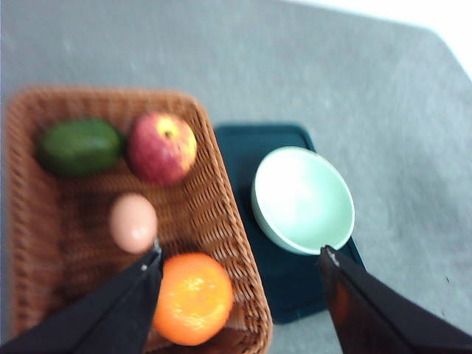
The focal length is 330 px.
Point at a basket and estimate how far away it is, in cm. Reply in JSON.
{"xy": [64, 254], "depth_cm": 31.6}
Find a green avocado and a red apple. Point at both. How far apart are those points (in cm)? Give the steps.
Green avocado: pixel (82, 147), depth ≈ 32.0 cm
Red apple: pixel (161, 143), depth ≈ 33.4 cm
Difference across the image ≈ 7.0 cm
Depth difference = 33.4 − 32.0 = 1.4 cm
Total distance = √(difference across the image² + depth difference²) = √(7.0² + 1.4²) = 7.1 cm
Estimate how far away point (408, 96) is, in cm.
74.0
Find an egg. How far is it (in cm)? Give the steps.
Position in the image: (133, 219)
Edge pixels: (133, 193), (133, 253)
Size in pixels = 253 − 193 = 60 px
Real size ≈ 5.8 cm
Distance = focal length × real size ÷ size in pixels = 330 × 5.8 ÷ 60 = 31.9 cm
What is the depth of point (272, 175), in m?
0.443
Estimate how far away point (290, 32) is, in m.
0.670
